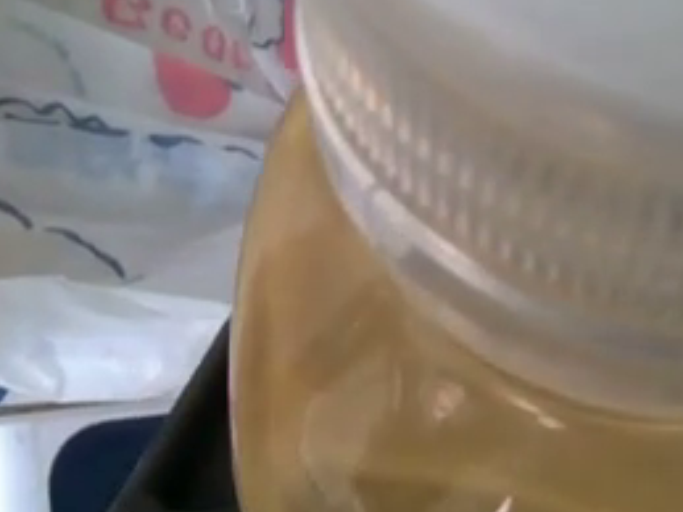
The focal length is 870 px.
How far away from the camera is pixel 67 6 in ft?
0.887

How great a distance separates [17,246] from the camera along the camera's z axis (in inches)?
9.24

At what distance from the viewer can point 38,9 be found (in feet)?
0.874

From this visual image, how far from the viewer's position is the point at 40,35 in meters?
0.265
